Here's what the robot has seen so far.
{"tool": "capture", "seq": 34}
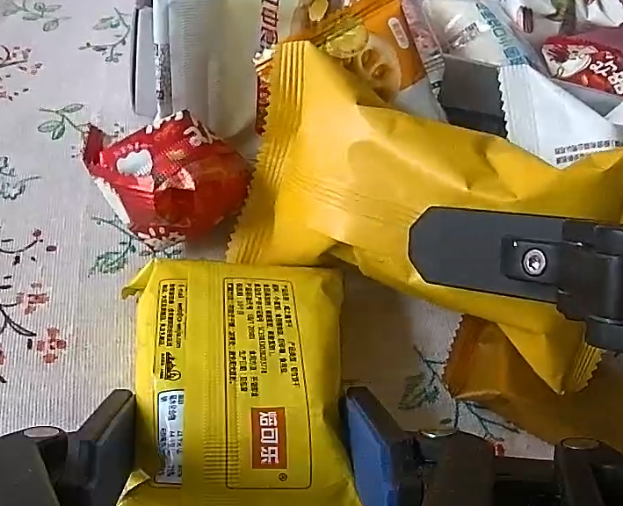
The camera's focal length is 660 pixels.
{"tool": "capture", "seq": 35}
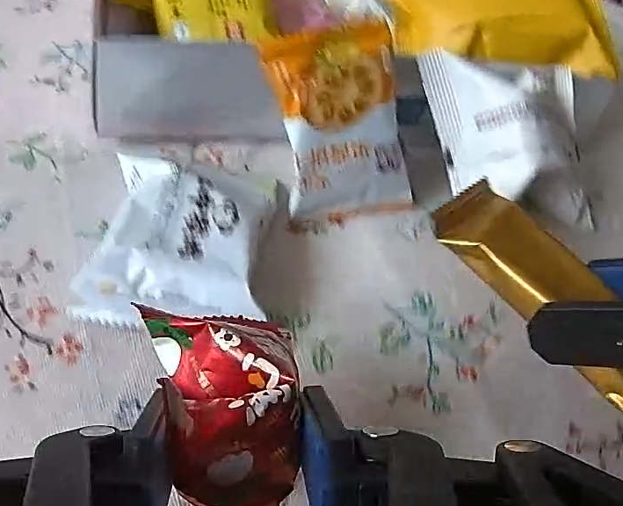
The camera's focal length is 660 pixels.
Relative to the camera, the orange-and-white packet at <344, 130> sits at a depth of 23.4 centimetres.
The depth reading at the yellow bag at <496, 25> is 29.0 centimetres.
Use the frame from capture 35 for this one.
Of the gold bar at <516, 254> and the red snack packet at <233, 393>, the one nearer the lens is the red snack packet.
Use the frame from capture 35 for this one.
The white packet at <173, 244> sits 21.1 centimetres from the camera.
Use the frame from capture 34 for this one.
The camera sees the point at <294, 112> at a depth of 18.0 centimetres.
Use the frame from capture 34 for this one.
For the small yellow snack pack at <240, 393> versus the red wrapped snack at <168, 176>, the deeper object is the red wrapped snack.
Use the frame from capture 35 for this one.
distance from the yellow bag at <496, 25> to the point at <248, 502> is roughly 24.7 centimetres
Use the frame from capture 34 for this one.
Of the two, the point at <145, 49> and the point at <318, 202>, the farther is the point at <145, 49>.
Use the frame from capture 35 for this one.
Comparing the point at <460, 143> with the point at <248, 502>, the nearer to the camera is the point at <248, 502>.
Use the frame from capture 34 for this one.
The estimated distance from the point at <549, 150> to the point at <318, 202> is 8.7 centimetres.
